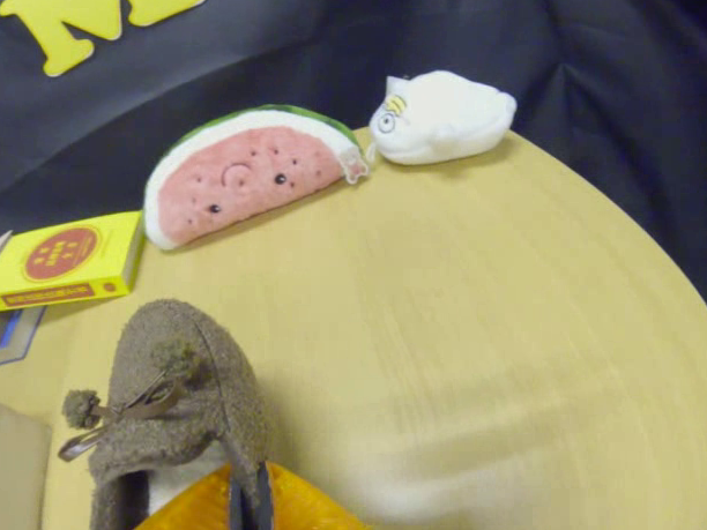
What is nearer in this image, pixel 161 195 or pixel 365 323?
pixel 365 323

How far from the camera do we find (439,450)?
0.216 meters

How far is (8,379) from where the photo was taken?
32.1cm

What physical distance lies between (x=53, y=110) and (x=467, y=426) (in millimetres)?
870

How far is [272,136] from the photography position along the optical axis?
0.420 metres

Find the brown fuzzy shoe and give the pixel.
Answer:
[175,398]

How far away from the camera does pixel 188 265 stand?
1.452ft

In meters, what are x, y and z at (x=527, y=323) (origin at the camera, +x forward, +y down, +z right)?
(0.286, 0.051, 0.150)

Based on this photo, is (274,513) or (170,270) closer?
(274,513)

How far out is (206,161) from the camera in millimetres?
411

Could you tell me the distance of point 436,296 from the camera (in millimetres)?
329

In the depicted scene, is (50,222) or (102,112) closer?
(102,112)

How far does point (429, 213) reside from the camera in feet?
1.406

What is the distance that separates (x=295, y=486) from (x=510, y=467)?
164mm

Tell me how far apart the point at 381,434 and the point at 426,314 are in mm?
123

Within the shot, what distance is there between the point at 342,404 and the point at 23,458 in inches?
12.54

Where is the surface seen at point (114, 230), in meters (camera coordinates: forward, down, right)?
(0.478, -0.070, -0.354)

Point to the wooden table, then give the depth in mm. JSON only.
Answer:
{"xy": [498, 341], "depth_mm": 279}

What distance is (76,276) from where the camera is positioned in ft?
1.290
